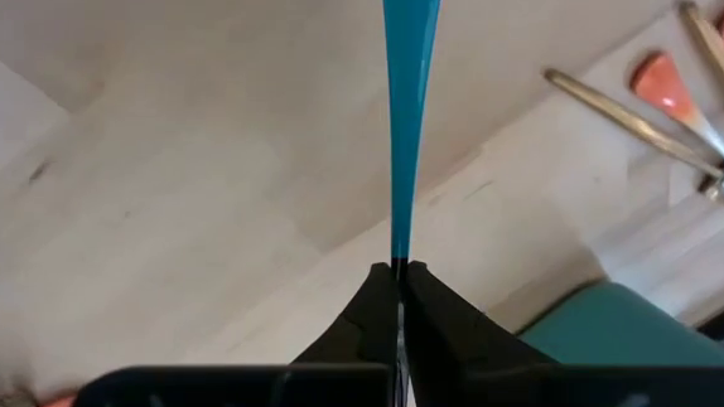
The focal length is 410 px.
### Measure how far the blue-handled utensil at (408, 106) and the point at (348, 154) are from each other.
Options: 5.6 cm | 3.2 cm | 1.1 cm | 1.8 cm
5.6 cm

### How much distance lies between the point at (15, 396) and the point at (144, 269), point to point?
Options: 35.5 cm | 16.4 cm | 3.5 cm | 7.6 cm
7.6 cm

### How far are the point at (566, 185) and the point at (477, 17) from each other?
Options: 10.3 cm | 4.9 cm | 46.1 cm | 21.8 cm
10.3 cm

### Please tell me the depth of the point at (15, 396) as seen from the camera.
Options: 9.6 cm | 6.1 cm | 15.1 cm | 23.8 cm
15.1 cm

### Pick the farther one: the point at (144, 269) or the blue-handled utensil at (408, 106).
Options: the point at (144, 269) | the blue-handled utensil at (408, 106)
the point at (144, 269)

### what is distance of the point at (348, 154) to the camera
Options: 7.1 cm | 13.9 cm | 27.3 cm | 53.7 cm
13.9 cm

### Estimate the distance between the camera and the point at (477, 17).
Options: 6.9 cm | 12.5 cm
12.5 cm

### Range to the point at (471, 238)?
Options: 83.3 cm | 173.9 cm | 19.1 cm | 39.9 cm
19.1 cm

